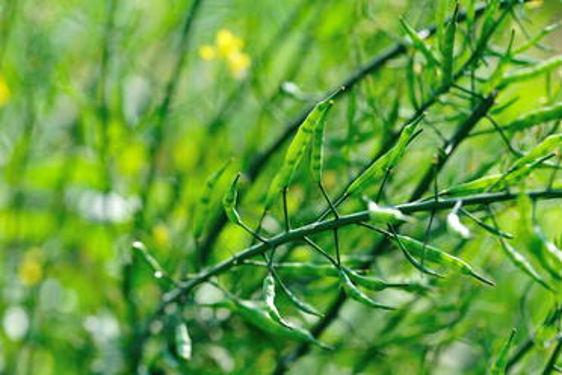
Query: Estimate the distance between the camera and the long slender seed pod @ (x=296, y=151). A rough figure will do.
Result: approx. 0.44 m
Query: Estimate the distance between the camera and the blurred yellow blossom @ (x=228, y=53). A rough figure will do.
Result: approx. 0.69 m
Query: Estimate the distance between the camera and point (x=325, y=73). A rough figure will do.
Result: approx. 0.75 m
Query: Estimate the distance between the camera and point (x=0, y=312). A rough figure will do.
Result: approx. 0.79 m
Query: Estimate the distance between the camera and point (x=8, y=319). A rough figure will do.
Result: approx. 0.79 m
Query: Estimate the distance between the camera and point (x=106, y=325). A rough figure will do.
Result: approx. 0.72 m
Query: Give an estimate of the distance between the blurred yellow blossom @ (x=228, y=53) and the long slender seed pod @ (x=296, y=151). A rough figure will do.
Result: approx. 0.27 m
